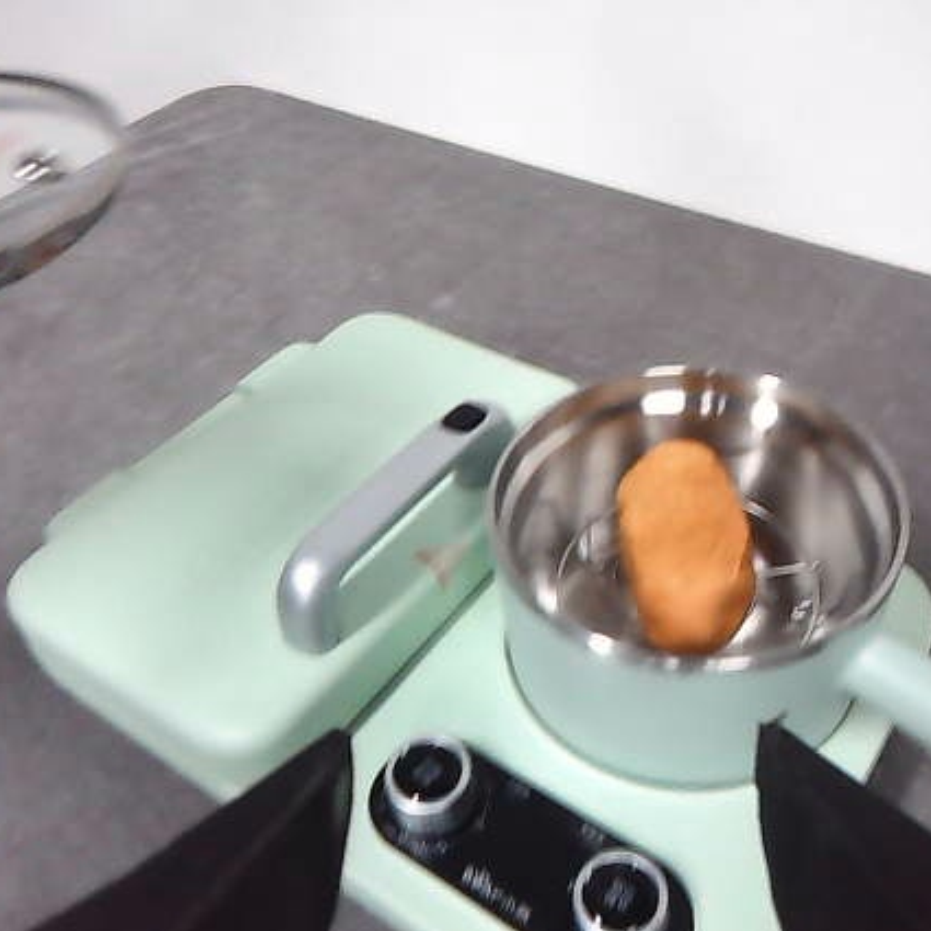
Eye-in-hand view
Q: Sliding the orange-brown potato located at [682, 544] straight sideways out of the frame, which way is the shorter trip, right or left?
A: Right
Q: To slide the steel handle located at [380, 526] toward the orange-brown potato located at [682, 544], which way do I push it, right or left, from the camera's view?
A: Right
